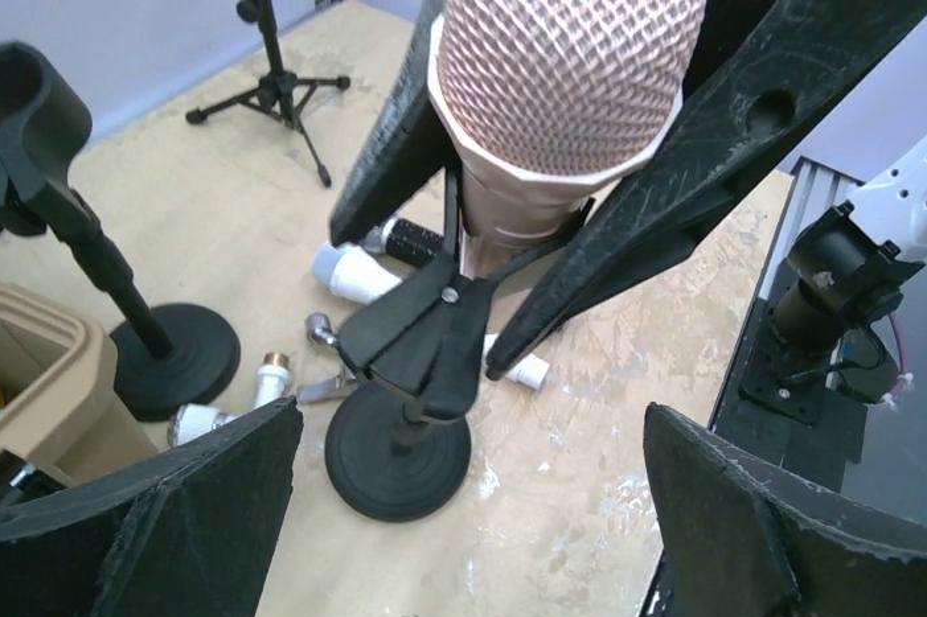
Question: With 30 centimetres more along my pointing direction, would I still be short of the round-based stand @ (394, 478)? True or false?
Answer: False

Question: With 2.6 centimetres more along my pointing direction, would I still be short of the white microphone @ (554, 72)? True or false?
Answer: False

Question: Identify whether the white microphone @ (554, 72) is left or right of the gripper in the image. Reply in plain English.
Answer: For alignment with the white microphone @ (554, 72), the direction of travel is right.

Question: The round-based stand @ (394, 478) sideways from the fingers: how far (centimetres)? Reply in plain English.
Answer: Compared with the fingertips, the round-based stand @ (394, 478) sits off to the side by 7.3 centimetres left.

